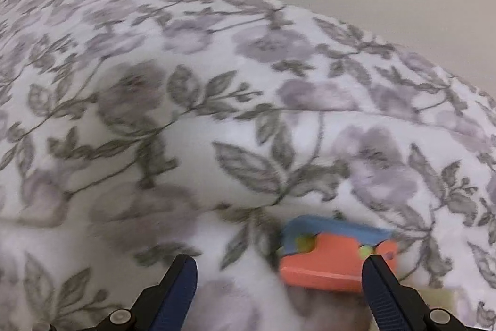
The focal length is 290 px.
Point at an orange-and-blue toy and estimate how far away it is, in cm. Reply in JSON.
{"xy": [321, 252], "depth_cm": 15.5}
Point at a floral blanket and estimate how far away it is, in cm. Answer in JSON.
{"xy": [99, 131], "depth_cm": 18.9}
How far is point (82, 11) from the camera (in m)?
0.258
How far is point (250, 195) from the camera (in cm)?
18.4
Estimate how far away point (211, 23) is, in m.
0.261
